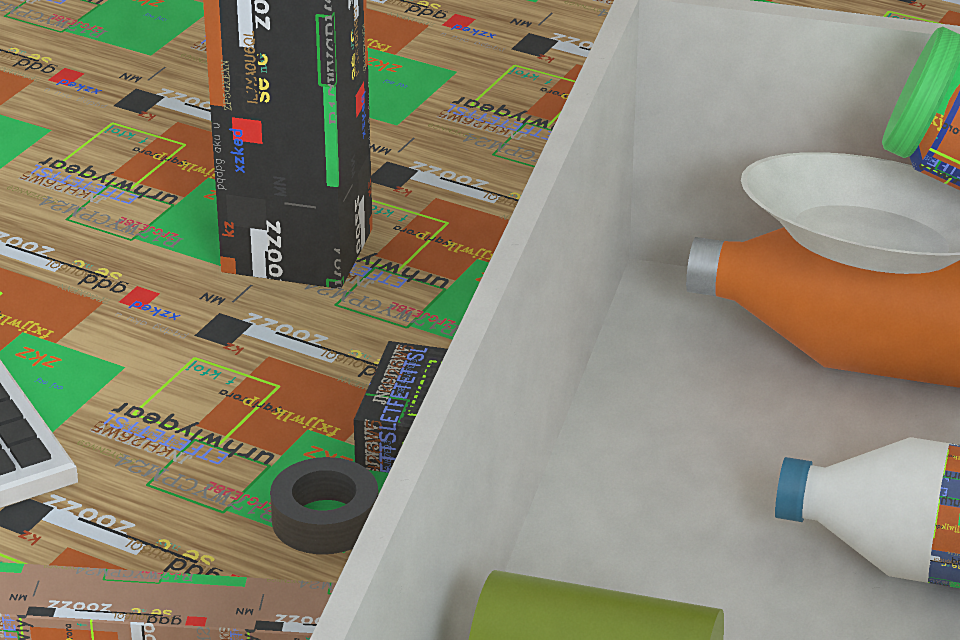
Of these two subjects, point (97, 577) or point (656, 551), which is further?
point (656, 551)

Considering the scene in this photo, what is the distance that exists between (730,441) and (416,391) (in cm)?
16.5

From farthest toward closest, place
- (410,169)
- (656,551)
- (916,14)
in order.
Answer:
(916,14), (410,169), (656,551)

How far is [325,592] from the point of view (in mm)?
1206

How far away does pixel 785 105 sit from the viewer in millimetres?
1428

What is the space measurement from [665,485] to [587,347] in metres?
0.111

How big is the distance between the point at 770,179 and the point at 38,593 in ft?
1.417

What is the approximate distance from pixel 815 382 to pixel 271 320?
301mm

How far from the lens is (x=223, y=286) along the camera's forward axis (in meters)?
1.492

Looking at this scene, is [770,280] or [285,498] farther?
[770,280]

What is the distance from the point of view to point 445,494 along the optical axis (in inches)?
44.43

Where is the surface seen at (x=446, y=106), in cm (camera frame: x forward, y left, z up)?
(165.7, 2.1, 13.4)

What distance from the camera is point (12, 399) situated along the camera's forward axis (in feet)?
4.529

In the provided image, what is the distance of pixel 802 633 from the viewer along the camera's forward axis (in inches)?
49.09

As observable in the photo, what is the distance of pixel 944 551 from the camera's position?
1237mm

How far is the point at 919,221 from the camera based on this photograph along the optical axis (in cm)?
137.0

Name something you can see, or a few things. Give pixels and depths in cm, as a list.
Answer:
- bottle (885, 506): 124.2 cm
- box (393, 402): 134.7 cm

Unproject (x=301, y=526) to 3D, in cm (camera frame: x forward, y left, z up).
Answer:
(129.1, 8.7, -10.1)
